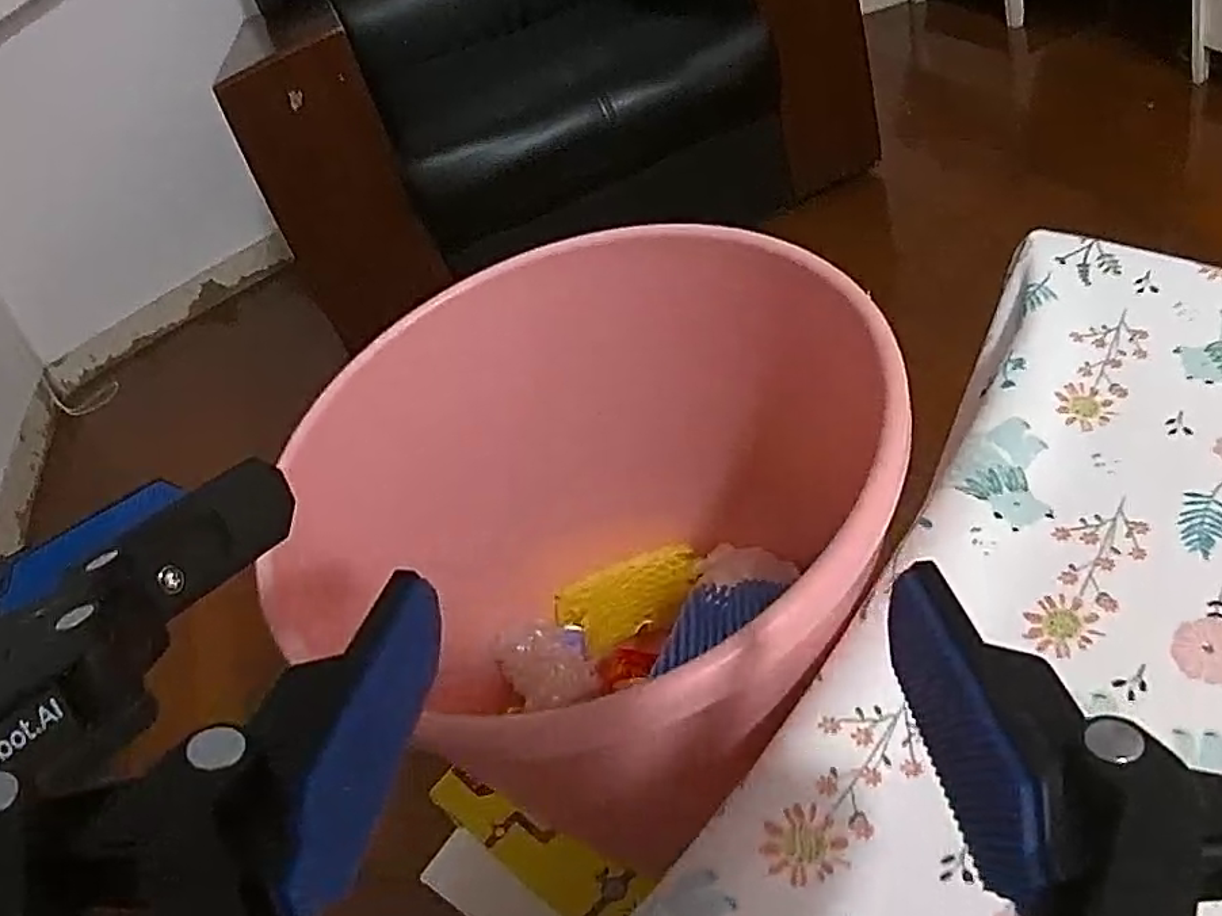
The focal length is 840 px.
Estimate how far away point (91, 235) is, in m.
1.492
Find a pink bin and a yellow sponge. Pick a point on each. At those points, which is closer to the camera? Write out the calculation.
Pink bin: at (598, 400), depth ~ 38.4 cm
Yellow sponge: at (636, 596), depth ~ 43.2 cm
Compare the depths: 38.4 < 43.2
Closer to the camera: pink bin
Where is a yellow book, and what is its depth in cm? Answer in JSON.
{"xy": [553, 865], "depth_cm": 37.6}
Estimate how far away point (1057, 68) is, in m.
1.551
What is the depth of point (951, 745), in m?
0.090
